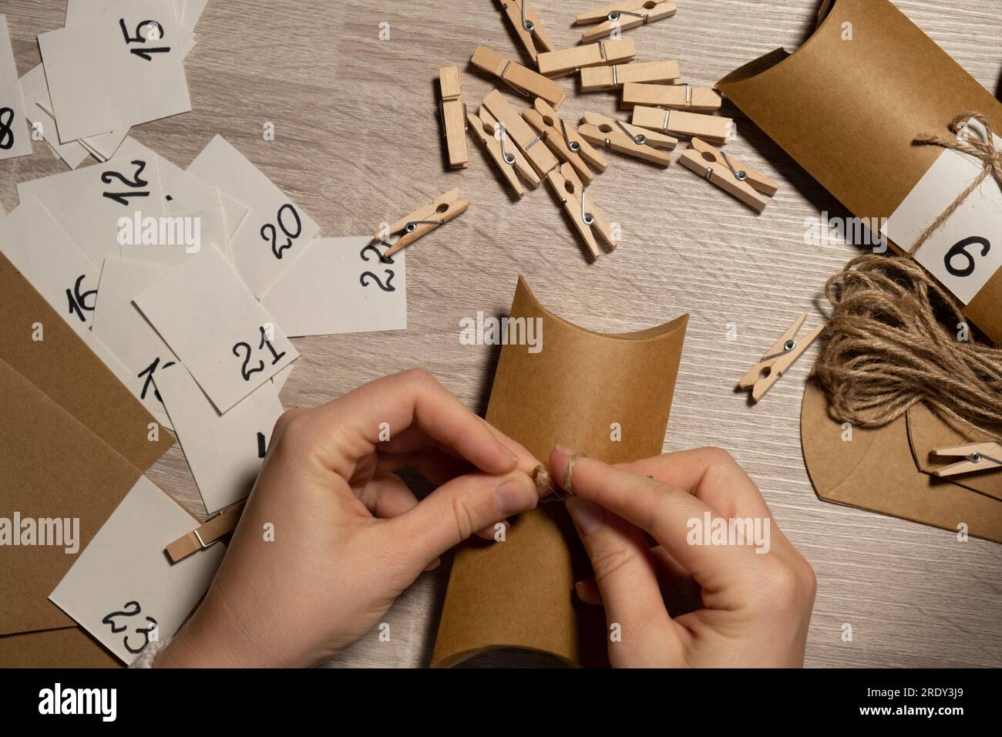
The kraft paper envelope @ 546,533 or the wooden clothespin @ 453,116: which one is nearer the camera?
kraft paper envelope
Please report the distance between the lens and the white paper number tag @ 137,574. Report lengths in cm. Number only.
44.8
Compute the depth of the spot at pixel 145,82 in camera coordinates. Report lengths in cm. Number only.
47.4
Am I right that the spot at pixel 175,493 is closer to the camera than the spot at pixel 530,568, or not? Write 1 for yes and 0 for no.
0
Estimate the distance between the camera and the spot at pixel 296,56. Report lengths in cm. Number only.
47.6
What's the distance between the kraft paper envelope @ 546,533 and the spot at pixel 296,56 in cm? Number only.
24.6
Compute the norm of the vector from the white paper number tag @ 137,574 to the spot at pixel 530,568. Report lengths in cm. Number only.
17.6
